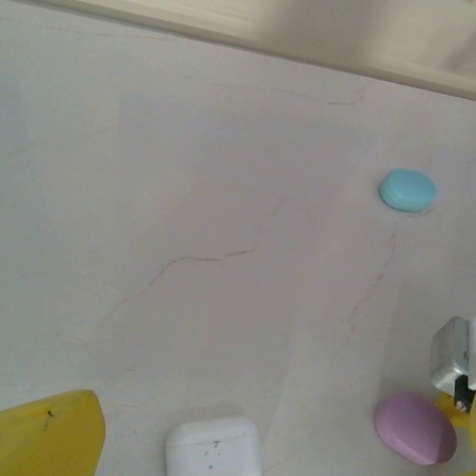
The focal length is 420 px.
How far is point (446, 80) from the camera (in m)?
0.62
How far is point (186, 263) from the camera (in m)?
0.34
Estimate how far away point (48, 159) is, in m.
0.34
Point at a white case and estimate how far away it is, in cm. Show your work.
Location: (212, 458)
Opposite edges: (166, 465), (260, 452)
Span in pixels = sqrt((260 - 166)^2 + (465 - 452)^2) = 95 px
True span ≈ 5.8 cm
Distance from the camera = focal length * true span / span in pixels = 420 * 5.8 / 95 = 25.6 cm
